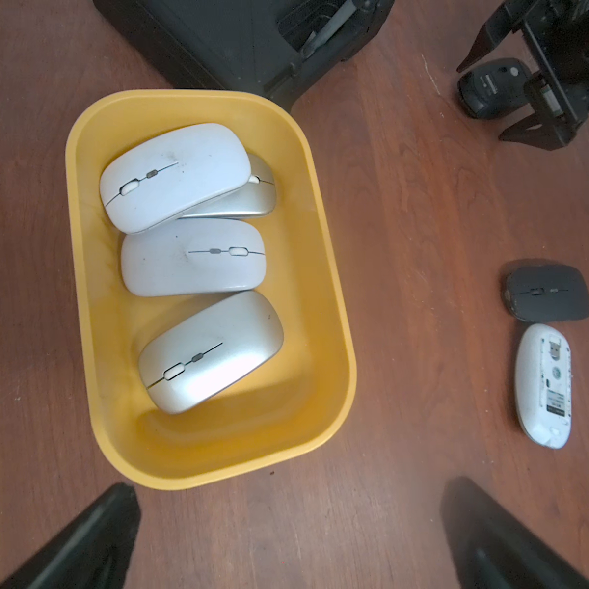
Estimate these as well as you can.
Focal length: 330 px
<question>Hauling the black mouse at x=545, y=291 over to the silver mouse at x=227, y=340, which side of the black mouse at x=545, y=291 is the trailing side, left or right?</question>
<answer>right</answer>
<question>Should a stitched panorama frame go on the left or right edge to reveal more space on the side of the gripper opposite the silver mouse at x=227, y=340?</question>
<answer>right</answer>
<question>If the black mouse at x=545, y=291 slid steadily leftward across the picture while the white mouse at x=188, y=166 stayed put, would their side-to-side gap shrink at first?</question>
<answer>yes</answer>
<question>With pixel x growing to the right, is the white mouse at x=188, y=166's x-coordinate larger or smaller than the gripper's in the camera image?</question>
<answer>smaller</answer>
